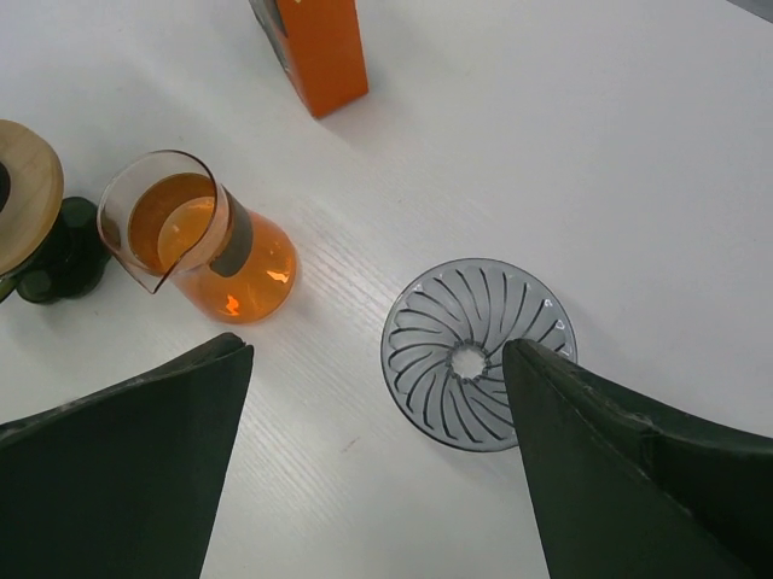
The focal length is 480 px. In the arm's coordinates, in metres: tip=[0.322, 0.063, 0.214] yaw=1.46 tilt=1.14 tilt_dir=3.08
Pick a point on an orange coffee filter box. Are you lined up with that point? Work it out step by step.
Orange coffee filter box: at (312, 33)
Where the gripper would land if lowered vertically: (403, 377)
Offset right in the picture ~ -0.062 m
Offset up in the picture ~ 0.237 m
Picture right, in the arm's axes = (cos(yaw), sin(yaw)) = (cos(1.46), sin(1.46)) = (0.111, 0.994)
Picture up, in the arm's axes = (-sin(yaw), cos(yaw)) = (-0.994, 0.111)
Move = offset right * picture right + offset up * picture up = -0.062 * (0.111, 0.994) + 0.237 * (-0.994, 0.111) = (-0.242, -0.035) m
Goal = tip + move = (0.322, 0.063) + (-0.242, -0.035) = (0.080, 0.028) m
Distance to move = sqrt((-0.242)**2 + (-0.035)**2) = 0.245 m
Lined up (within 0.02 m)? 0.245 >= 0.02, so no
